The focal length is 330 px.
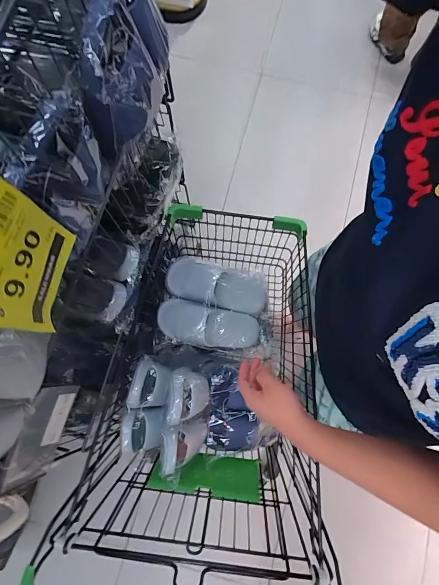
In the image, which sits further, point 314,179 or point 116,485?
point 314,179

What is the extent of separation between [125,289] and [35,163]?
0.370 m

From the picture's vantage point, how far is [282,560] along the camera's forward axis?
0.536m

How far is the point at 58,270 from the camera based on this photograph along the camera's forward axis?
17.81 inches

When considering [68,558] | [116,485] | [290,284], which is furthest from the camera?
[290,284]

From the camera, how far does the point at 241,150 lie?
204.9 centimetres

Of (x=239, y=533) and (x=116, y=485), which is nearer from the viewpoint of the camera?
(x=239, y=533)

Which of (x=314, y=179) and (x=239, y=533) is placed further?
(x=314, y=179)

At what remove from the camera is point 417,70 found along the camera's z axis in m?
0.265

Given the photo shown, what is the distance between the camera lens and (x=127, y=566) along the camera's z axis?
553mm

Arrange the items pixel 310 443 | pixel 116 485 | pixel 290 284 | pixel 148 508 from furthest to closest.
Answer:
pixel 290 284 → pixel 116 485 → pixel 148 508 → pixel 310 443

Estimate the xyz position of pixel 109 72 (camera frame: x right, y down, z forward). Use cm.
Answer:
(-13.4, -26.8, 43.4)

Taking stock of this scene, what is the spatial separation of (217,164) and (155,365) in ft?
5.404

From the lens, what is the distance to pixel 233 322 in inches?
33.26

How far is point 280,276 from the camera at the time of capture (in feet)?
3.443

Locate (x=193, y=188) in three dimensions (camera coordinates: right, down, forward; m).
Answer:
(-0.162, -0.652, 2.171)

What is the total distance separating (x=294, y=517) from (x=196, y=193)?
1.928 m

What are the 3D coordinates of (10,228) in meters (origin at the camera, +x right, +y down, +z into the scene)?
(-0.213, -0.063, 0.349)

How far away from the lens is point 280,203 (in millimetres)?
2229

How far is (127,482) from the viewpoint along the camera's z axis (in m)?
0.732

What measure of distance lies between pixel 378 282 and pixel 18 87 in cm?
57.4

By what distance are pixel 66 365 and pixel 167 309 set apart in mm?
285

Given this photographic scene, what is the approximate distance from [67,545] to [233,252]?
795mm
